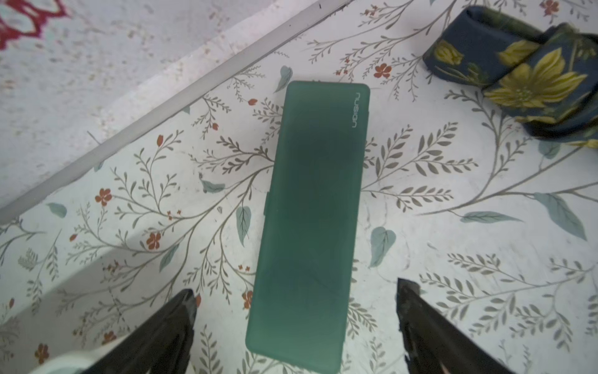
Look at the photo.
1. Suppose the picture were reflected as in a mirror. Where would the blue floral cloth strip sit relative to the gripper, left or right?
left
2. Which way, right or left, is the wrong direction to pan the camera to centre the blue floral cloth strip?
left
